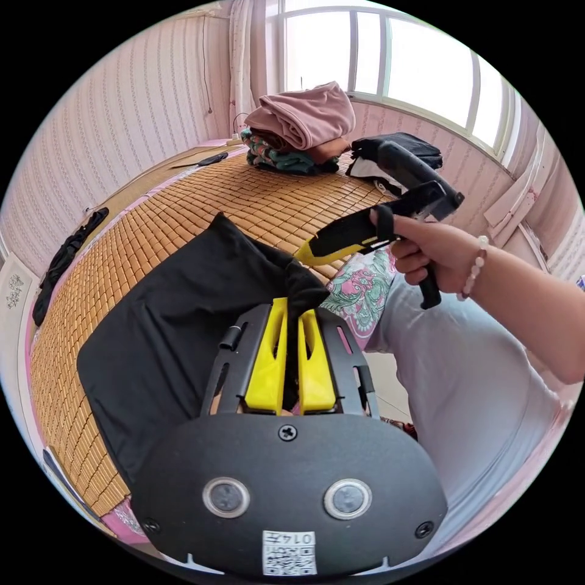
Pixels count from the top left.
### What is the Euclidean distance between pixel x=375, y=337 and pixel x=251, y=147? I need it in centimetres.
76.8 cm

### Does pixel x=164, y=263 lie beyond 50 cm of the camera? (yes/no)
No

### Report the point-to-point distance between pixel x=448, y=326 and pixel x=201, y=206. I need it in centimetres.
62.8 cm

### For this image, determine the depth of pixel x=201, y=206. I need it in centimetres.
42.4 cm

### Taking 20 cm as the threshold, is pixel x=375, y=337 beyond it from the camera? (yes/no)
Yes

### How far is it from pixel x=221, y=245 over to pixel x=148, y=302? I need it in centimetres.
17.4 cm

